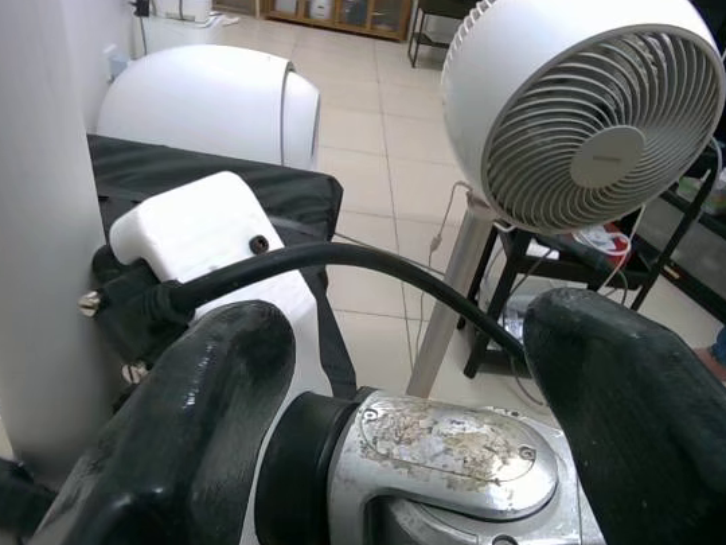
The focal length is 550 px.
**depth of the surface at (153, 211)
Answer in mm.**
The camera is 127 millimetres from the surface at (153, 211).

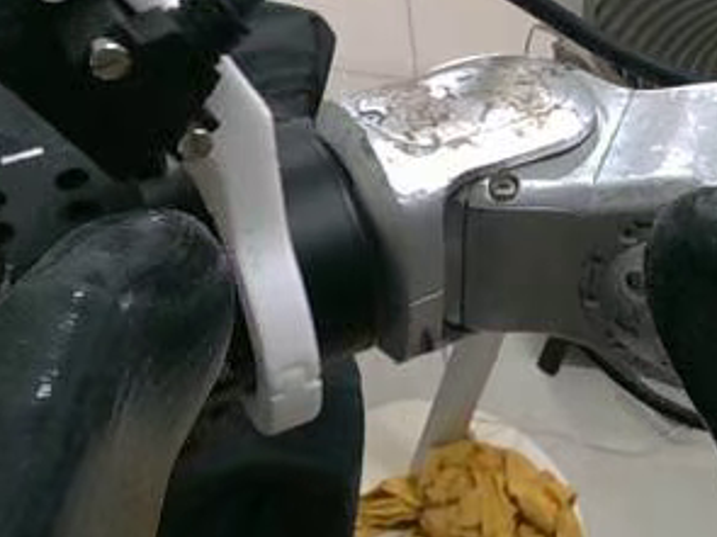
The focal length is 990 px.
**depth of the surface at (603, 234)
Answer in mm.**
The camera is 185 millimetres from the surface at (603, 234).

